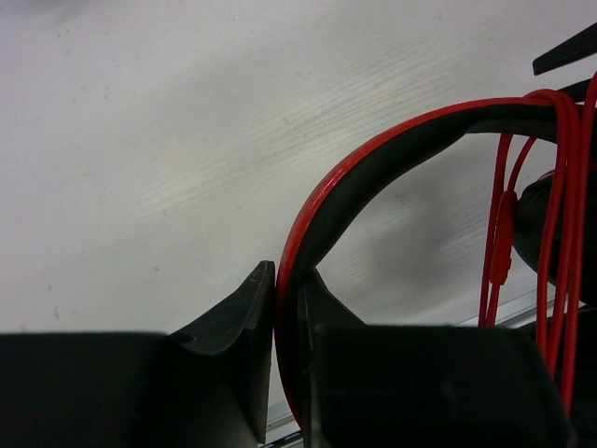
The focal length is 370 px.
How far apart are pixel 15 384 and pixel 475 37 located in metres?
0.336

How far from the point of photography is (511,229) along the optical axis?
15.4 cm

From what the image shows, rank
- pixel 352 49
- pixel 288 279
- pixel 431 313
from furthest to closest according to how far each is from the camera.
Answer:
1. pixel 431 313
2. pixel 352 49
3. pixel 288 279

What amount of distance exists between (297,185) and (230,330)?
0.221 m

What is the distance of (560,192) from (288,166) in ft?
0.650

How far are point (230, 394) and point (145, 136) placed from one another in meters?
0.278

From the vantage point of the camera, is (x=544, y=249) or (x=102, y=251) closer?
(x=544, y=249)

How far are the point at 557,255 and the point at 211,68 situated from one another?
26.1 cm

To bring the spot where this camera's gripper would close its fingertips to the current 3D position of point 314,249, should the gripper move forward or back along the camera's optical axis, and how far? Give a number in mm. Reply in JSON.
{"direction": "back", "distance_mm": 34}

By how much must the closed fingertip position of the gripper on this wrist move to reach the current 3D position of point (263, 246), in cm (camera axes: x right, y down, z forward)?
(-2.5, -0.2, 14.8)

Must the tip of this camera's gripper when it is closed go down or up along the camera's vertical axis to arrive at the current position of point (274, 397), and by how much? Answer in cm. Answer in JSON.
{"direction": "down", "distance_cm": 12.9}

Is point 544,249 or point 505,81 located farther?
point 505,81

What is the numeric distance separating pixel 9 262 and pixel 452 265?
368mm

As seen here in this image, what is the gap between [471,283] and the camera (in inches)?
11.75

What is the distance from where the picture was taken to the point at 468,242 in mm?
295

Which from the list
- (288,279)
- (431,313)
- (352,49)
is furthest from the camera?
(431,313)

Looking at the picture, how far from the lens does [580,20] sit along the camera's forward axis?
0.909ft

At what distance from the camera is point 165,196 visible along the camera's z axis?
0.294m

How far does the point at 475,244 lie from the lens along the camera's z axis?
295mm

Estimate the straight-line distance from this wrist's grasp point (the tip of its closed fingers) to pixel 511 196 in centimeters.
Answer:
10.2

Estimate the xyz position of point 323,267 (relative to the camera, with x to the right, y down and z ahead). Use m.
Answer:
(0.018, 0.032, 0.298)

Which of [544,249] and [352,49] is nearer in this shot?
[544,249]

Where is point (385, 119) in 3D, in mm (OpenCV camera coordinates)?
(67, -86, 286)

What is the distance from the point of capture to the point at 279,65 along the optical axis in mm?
283

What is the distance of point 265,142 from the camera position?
28.9 cm

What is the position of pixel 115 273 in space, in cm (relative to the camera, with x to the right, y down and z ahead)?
(-15.4, 3.8, 30.1)

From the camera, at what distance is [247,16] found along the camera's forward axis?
28.0cm
